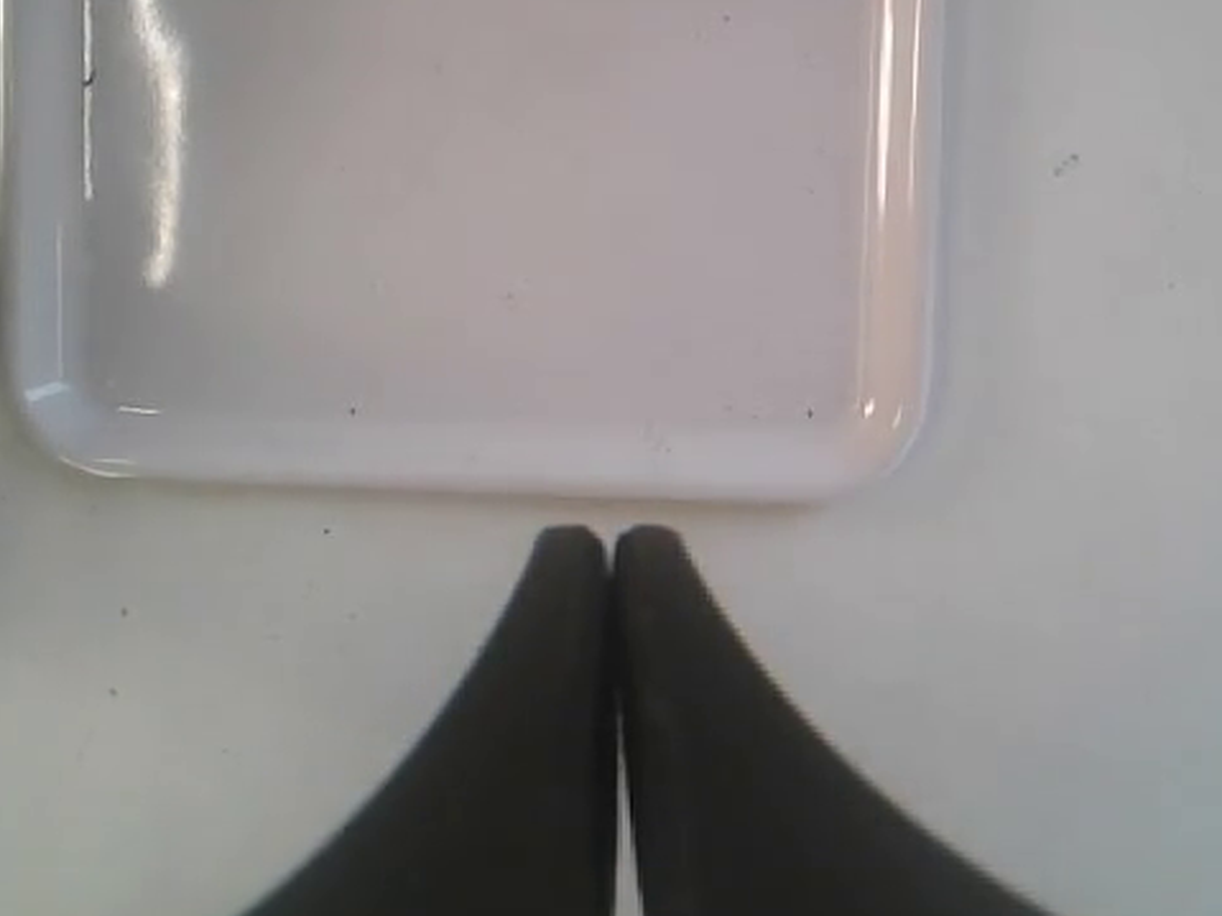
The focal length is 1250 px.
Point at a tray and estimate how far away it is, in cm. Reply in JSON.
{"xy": [468, 149], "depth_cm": 36.0}
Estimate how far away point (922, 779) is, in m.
0.343
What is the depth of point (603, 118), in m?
0.357
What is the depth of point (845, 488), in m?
0.346
